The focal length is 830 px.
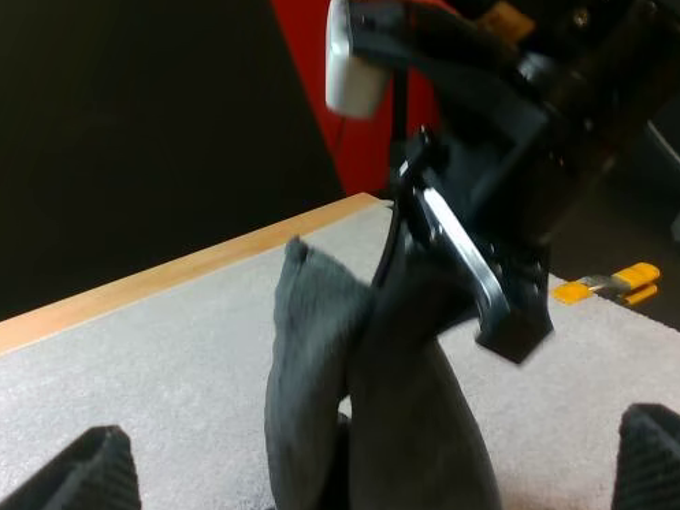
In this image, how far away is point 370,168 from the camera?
1.63 m

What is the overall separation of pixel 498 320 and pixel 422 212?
65mm

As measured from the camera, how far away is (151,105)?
1.23 m

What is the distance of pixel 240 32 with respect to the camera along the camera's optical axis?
4.253 ft

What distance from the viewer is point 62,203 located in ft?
3.88

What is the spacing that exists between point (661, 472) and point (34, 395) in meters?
0.70

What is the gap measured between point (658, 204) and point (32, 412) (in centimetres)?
122.8

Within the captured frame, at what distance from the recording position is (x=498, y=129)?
0.960ft

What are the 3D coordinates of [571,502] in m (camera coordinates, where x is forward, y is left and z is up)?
(0.595, -0.165, -0.177)

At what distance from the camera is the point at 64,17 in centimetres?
109.3

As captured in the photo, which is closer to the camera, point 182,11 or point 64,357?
point 64,357

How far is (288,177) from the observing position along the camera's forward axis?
147.7 cm

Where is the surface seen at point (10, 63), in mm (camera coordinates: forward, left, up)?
(1066, 416, 242)

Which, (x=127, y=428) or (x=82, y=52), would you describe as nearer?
(x=127, y=428)

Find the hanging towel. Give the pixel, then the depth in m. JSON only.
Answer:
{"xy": [379, 446], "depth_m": 0.389}

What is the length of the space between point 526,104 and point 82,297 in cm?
67.5

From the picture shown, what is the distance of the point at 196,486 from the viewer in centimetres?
62.0

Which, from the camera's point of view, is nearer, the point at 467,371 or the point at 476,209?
the point at 476,209
